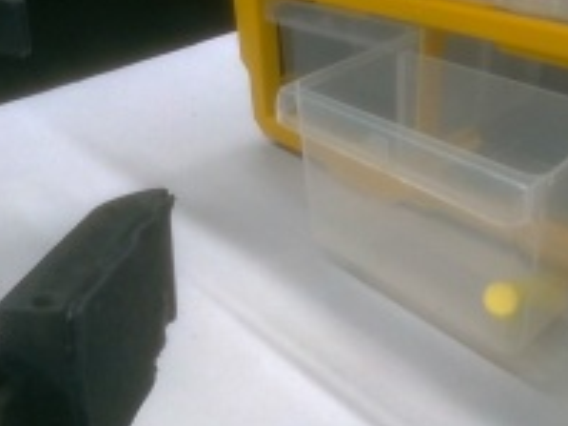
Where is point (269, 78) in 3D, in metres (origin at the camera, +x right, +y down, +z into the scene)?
(-0.009, -0.089, 0.407)

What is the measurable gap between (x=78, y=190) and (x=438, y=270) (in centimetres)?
25.2

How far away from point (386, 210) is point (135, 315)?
17.6 cm

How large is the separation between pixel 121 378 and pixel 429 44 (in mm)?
259

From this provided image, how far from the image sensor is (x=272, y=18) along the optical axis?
37.1cm

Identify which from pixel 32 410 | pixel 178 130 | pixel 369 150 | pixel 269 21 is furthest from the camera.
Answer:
pixel 178 130

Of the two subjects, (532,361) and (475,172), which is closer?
(475,172)

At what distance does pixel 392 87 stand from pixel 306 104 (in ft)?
0.23

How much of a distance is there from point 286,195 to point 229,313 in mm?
104

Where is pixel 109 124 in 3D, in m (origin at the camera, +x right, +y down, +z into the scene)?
(-0.132, -0.068, 0.480)

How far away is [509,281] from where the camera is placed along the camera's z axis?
0.696ft

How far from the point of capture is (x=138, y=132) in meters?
0.47

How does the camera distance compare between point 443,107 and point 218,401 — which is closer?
point 218,401

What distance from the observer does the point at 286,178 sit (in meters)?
0.40

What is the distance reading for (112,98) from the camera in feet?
1.70

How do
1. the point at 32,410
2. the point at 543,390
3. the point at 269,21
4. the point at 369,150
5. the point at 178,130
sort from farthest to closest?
the point at 178,130 > the point at 269,21 > the point at 543,390 > the point at 369,150 > the point at 32,410

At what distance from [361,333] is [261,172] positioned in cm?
15.5

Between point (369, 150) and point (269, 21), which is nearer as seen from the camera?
point (369, 150)

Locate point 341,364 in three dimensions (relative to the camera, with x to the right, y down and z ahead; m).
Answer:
(0.025, 0.064, 0.265)

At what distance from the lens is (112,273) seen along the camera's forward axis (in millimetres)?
75

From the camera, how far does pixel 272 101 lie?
0.42 meters

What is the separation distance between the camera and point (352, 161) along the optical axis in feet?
0.82

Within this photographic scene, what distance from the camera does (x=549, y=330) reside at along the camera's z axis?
0.27 metres
